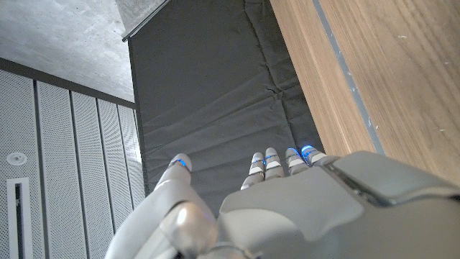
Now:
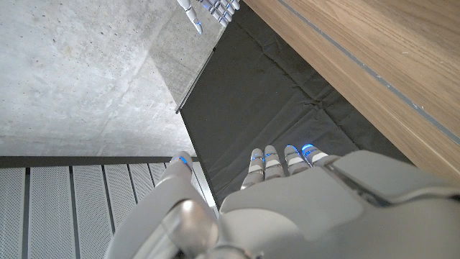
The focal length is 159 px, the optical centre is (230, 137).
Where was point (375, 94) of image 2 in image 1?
[335, 98]
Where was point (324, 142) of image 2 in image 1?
[270, 135]
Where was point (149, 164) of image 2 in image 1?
[72, 92]
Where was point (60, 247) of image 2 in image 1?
out of view
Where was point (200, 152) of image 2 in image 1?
[140, 100]
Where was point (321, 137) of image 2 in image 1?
[270, 128]
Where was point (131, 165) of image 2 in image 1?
[40, 84]
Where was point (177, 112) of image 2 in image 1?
[125, 40]
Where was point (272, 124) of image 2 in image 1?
[227, 97]
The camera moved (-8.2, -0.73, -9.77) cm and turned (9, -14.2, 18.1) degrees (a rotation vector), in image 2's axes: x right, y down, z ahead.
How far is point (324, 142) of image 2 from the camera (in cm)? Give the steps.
Match in image 1: (270, 135)
Lens distortion: small
Corrected for the turn = (270, 135) rotated by (-9, 14.2, -18.1) degrees = (316, 141)
Parallax in x = 316 − 324 = -8 px, too small to triangulate
Depth ≈ 66.2 cm
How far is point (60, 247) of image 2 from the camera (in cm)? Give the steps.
Match in image 1: out of view, so can't triangulate
Depth ≈ 92.4 cm
